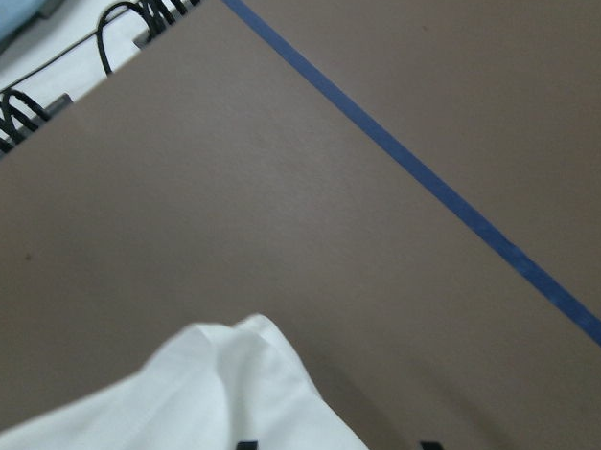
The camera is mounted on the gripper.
the spot at column 156, row 70 depth from viewpoint:
301 mm
range the spot at column 216, row 315 to the spot at column 400, row 352:
100 mm
the spot at column 529, row 13 depth estimate:
269 mm
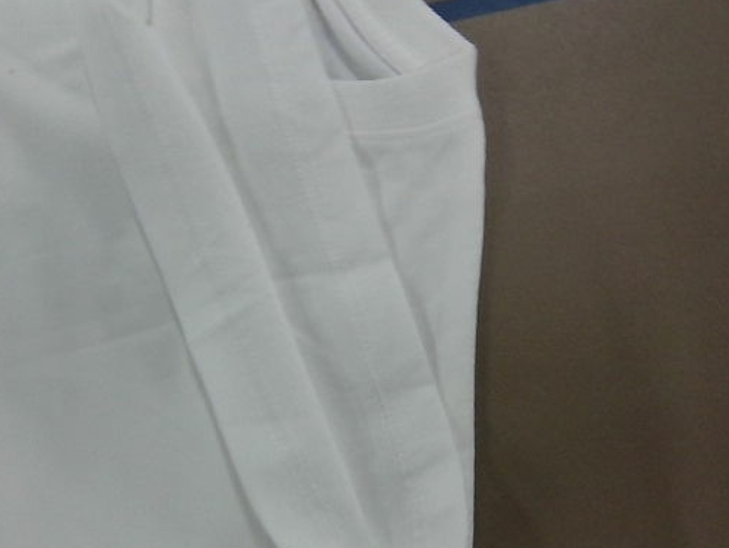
the spot at column 345, row 56 depth from viewpoint:
254 mm
range the spot at column 703, row 152 to the spot at column 368, row 493:
168 mm
the spot at column 592, row 126 depth estimate:
249 mm
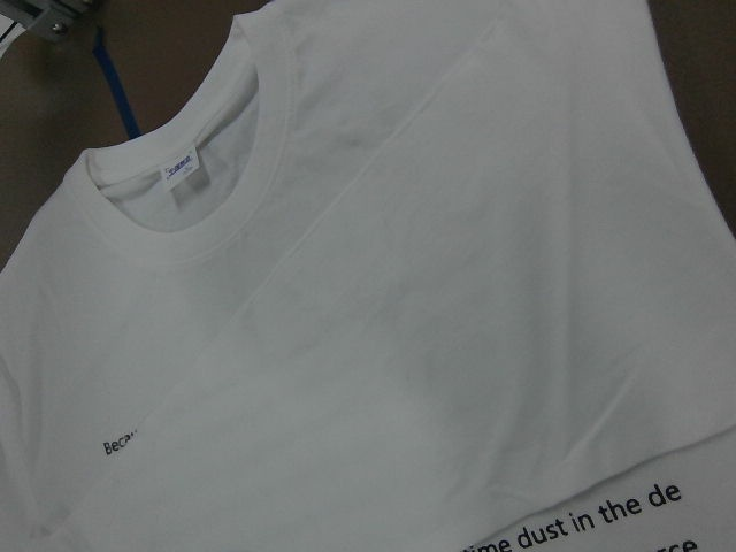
the spot at column 83, row 35 depth from viewpoint:
394 mm
range the spot at column 23, row 184 to the spot at column 436, row 362:
353 mm
the spot at column 436, row 362 depth estimate:
280 mm
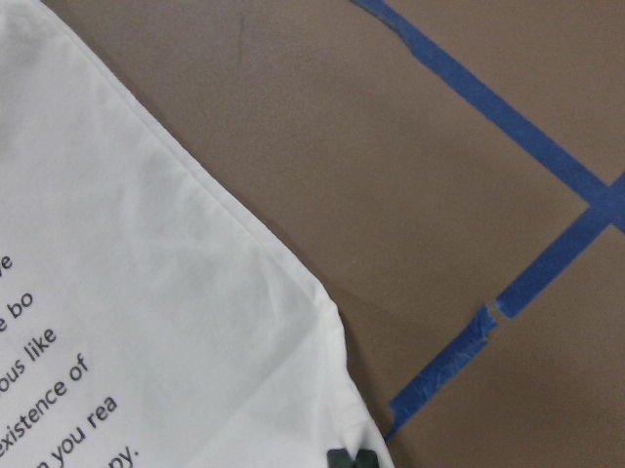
the spot at column 307, row 106 depth from viewpoint:
201 mm
range the spot at column 312, row 209 to the spot at column 463, row 74:
85 mm
the spot at column 463, row 74 depth estimate:
189 mm
